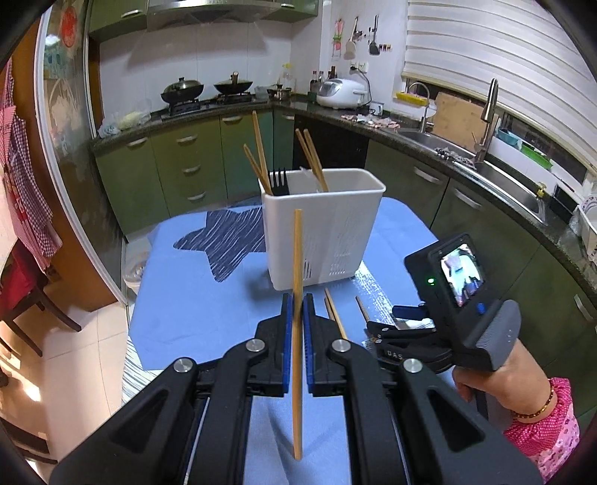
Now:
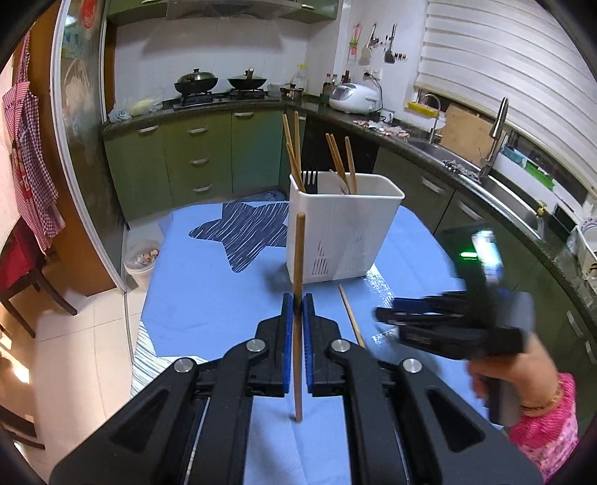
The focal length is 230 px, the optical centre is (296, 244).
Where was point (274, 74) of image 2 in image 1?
[260, 76]
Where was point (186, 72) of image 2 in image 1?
[171, 81]
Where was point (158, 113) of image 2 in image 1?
[146, 125]
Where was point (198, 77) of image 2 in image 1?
[183, 86]
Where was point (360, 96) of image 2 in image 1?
[348, 90]
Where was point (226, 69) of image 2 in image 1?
[211, 76]
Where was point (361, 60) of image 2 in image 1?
[346, 54]
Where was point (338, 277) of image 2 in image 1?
[324, 280]
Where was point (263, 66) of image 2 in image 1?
[247, 69]
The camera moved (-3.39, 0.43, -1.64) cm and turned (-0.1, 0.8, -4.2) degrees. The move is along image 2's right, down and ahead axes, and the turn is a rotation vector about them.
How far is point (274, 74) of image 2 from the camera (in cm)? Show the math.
In image 1: (260, 76)
Lens distortion: too large to triangulate
Depth by eye ≈ 167.5 cm
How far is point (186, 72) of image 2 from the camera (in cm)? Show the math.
In image 1: (171, 81)
Lens distortion: too large to triangulate
Depth by eye ≈ 128.6 cm
